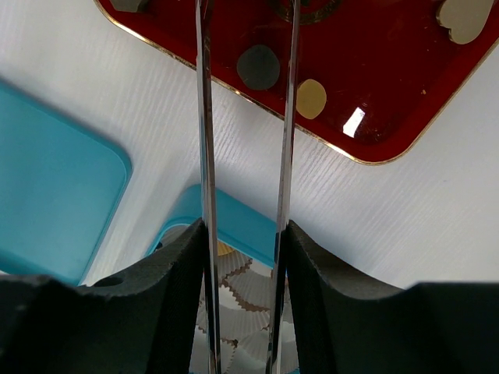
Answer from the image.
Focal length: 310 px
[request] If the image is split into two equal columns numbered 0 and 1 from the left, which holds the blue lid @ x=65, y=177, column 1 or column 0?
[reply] Column 0.
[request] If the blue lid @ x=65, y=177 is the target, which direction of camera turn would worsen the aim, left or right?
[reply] Right.
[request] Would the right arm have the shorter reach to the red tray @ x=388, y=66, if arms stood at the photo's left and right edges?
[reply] Yes.
